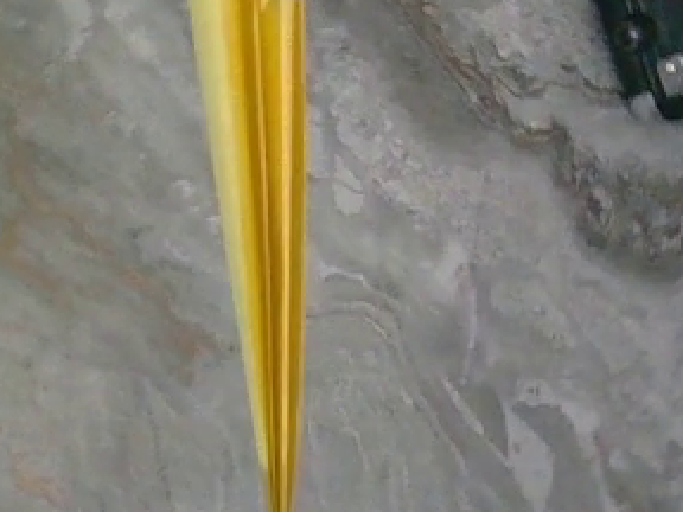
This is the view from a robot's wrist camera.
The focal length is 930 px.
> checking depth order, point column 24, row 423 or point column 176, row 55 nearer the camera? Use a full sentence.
Of point column 24, row 423 and point column 176, row 55, nearest the camera position is point column 24, row 423.
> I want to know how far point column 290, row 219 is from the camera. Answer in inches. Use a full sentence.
From the viewpoint of this photo, point column 290, row 219 is 2.9 in away.
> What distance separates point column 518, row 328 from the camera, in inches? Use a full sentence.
Point column 518, row 328 is at a depth of 12.2 in.
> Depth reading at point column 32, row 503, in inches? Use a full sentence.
Measured from the camera, point column 32, row 503 is 7.6 in away.
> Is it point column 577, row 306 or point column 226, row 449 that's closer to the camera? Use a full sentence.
Weighing point column 577, row 306 against point column 226, row 449 for camera distance, the nearer is point column 226, row 449.
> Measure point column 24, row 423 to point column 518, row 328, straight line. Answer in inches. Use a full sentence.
The real-world distance between point column 24, row 423 and point column 518, row 328 is approximately 6.7 in.
